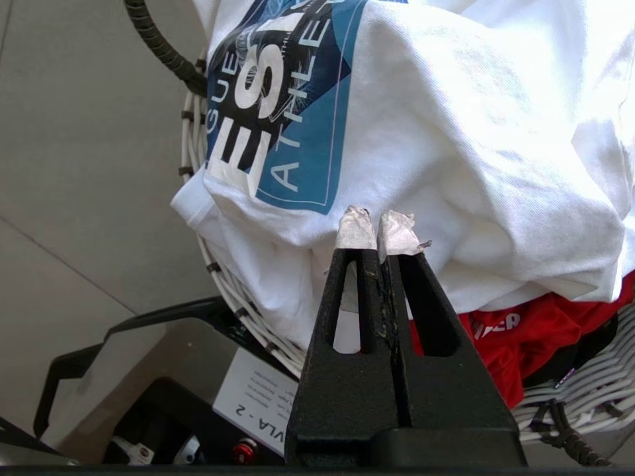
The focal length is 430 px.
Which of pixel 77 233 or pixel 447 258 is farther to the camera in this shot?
pixel 77 233

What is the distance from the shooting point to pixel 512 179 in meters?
0.168

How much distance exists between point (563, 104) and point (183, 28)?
650 mm

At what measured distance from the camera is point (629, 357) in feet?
0.892

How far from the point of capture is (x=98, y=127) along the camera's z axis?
783 mm

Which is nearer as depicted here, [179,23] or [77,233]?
[179,23]

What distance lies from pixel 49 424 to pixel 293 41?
2.100 ft

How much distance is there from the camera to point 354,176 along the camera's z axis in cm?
20.0

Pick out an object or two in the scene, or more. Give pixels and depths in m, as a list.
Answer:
- white T-shirt (508, 133): 0.168 m

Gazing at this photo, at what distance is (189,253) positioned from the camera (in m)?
0.764

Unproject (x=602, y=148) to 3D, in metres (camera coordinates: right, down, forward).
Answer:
(0.120, -0.038, 0.176)

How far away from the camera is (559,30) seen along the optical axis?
0.582 feet

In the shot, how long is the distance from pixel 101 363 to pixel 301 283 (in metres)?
0.394

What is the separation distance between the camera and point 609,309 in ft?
0.847

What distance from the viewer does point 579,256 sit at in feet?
0.605

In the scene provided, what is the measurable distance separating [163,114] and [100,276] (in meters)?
0.347

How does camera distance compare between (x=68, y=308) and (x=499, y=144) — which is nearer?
(x=499, y=144)

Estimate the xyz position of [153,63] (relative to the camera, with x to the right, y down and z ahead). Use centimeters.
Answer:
(-26.3, -28.2, 71.1)
